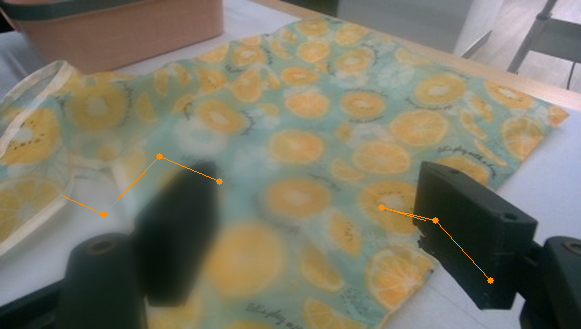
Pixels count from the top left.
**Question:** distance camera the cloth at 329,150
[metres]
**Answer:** Around 0.265 metres

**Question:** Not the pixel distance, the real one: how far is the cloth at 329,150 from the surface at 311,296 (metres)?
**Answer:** Around 0.131 metres

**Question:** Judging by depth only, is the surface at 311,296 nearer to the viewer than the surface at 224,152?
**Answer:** Yes

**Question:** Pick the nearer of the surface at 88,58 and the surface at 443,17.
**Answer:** The surface at 88,58

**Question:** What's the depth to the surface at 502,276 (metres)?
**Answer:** Around 0.069 metres

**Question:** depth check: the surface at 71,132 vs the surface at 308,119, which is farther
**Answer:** The surface at 308,119

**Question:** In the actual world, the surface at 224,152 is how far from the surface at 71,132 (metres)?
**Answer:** Around 0.122 metres

